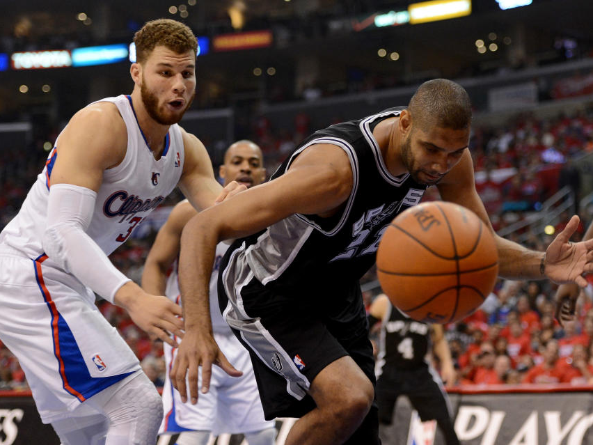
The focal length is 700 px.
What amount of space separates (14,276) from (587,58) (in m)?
23.7

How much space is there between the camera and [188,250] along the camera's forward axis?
257 cm

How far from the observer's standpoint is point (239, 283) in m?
3.31

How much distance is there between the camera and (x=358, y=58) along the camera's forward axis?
29354 millimetres

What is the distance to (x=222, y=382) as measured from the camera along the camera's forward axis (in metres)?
4.69

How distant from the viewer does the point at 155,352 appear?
12053 mm

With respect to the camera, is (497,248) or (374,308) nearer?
(497,248)

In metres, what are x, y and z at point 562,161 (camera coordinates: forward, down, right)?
(17.82, -1.57, 6.78)

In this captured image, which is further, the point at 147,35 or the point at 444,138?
the point at 147,35

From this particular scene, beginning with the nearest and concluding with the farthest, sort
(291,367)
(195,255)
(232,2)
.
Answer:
(195,255), (291,367), (232,2)

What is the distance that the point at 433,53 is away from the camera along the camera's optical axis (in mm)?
29054

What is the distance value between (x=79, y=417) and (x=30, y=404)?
3393mm

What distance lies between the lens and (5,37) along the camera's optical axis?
2914cm

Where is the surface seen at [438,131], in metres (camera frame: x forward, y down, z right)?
(2.74, -0.36, 0.56)

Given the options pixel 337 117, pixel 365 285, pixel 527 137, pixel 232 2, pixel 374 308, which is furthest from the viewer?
pixel 232 2

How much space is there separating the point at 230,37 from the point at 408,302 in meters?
26.2

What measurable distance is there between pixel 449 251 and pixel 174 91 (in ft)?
4.73

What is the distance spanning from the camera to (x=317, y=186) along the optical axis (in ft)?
8.68

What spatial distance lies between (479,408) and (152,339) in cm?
351

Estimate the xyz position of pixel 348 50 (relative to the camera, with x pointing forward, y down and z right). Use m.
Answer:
(28.31, -6.98, 2.11)

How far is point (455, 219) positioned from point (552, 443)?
3030mm

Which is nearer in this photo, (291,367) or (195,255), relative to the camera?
(195,255)

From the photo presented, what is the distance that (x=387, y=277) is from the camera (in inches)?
110
